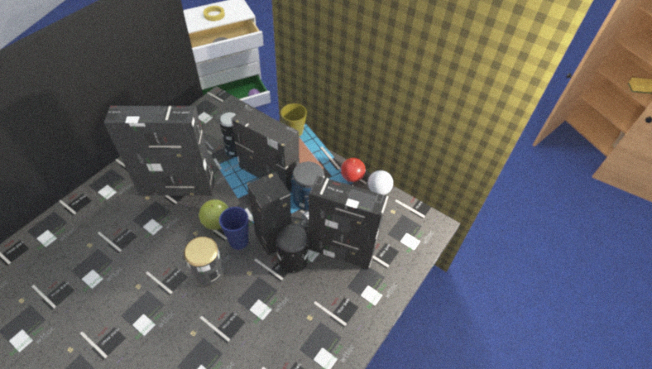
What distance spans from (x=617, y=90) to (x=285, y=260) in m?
2.279

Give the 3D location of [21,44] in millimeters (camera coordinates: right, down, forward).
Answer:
(-690, -318, 1014)

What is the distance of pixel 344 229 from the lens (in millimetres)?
1002

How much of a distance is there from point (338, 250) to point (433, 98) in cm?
59.9

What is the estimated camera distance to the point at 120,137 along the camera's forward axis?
103.4 centimetres

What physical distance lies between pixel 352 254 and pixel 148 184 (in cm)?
56.0

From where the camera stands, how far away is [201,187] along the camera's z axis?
3.902 feet

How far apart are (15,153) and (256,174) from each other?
0.606 m

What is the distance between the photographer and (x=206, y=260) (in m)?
0.979

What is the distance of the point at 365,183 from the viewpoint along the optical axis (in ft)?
4.153

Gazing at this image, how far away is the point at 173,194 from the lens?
1209 millimetres

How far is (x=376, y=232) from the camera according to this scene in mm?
969

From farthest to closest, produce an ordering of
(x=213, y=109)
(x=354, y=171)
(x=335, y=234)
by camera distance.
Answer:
(x=213, y=109), (x=354, y=171), (x=335, y=234)

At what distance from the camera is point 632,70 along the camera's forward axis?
89.90 inches

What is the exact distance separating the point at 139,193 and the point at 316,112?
2.634 feet

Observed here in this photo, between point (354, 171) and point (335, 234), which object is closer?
point (335, 234)

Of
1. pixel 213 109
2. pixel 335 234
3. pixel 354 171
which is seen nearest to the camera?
pixel 335 234

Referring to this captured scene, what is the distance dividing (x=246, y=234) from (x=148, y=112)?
0.362 m

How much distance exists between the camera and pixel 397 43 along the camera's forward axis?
1.336 meters

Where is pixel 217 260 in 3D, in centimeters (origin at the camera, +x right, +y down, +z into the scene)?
(-24.3, 16.9, 100.6)

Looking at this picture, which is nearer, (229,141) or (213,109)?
(229,141)

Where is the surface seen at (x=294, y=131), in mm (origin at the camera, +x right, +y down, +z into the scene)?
(-78, -129, 1112)
